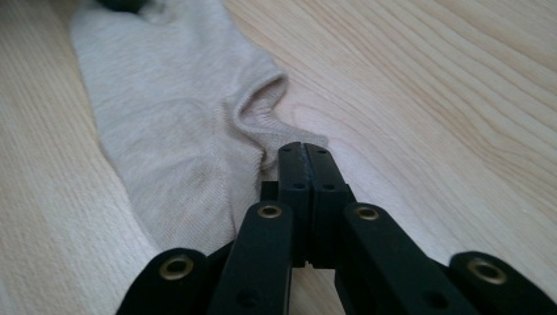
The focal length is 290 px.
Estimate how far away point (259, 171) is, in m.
0.098
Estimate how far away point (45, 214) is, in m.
0.106
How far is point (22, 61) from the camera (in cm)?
13.7
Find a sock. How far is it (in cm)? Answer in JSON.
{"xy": [187, 87], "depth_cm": 11.6}
